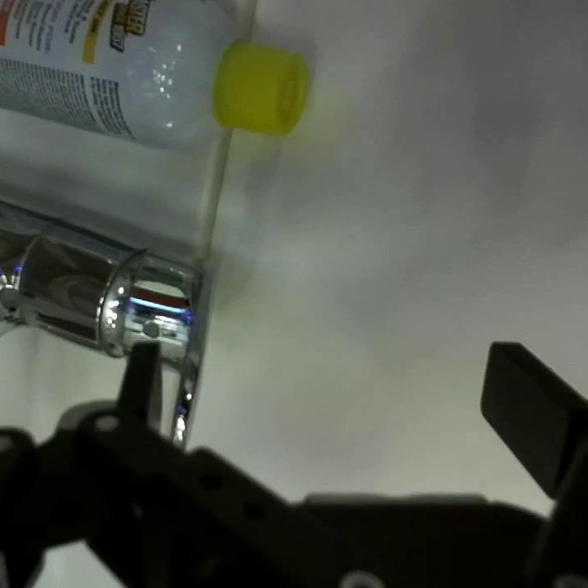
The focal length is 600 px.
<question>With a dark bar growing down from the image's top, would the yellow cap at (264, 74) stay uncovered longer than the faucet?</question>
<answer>no</answer>
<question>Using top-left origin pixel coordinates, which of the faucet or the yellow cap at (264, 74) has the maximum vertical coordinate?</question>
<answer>the faucet</answer>
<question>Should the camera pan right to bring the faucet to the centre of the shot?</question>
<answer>no</answer>
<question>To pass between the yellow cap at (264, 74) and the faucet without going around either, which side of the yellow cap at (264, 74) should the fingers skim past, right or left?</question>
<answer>left</answer>
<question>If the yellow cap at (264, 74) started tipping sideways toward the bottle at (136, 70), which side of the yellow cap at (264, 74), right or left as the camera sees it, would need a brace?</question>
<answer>left</answer>
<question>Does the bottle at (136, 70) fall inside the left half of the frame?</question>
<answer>yes</answer>
